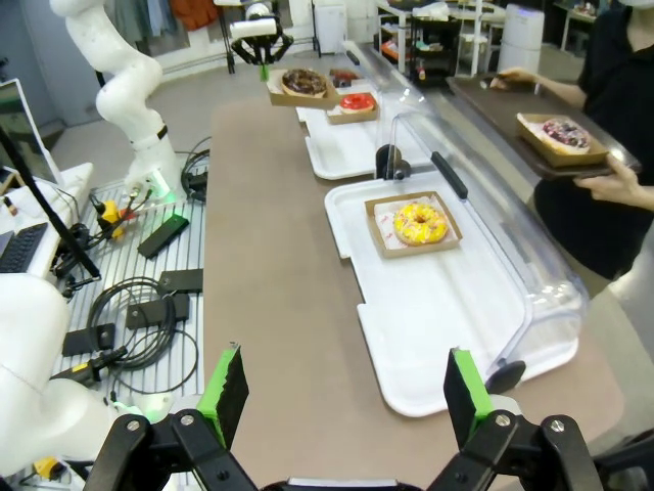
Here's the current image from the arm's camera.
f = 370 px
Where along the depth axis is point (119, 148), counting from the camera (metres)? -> 2.793
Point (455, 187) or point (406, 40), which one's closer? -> point (455, 187)
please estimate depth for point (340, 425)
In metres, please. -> 0.439
